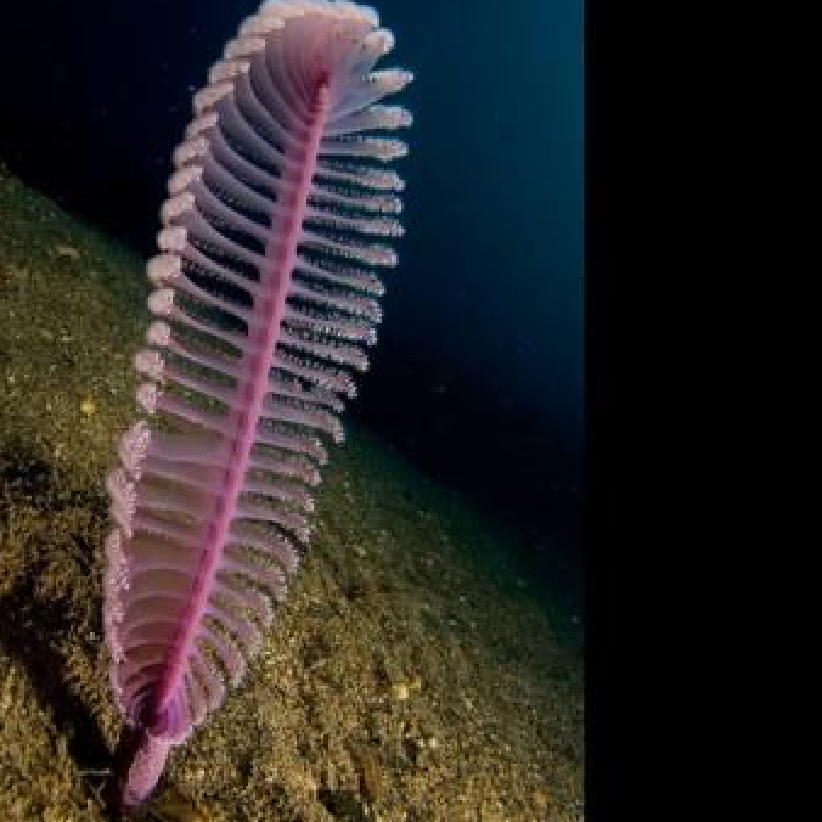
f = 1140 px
Along the viewing direction, how far away is the sea pen near <249, 358>? Round it.
Roughly 15 inches.
Does the sea pen near <249, 358> surpass 4.5 inches in width? Reply YES or NO.
NO.
Whats the length of the sea pen near <249, 358>
Round it.
Roughly 11 inches.
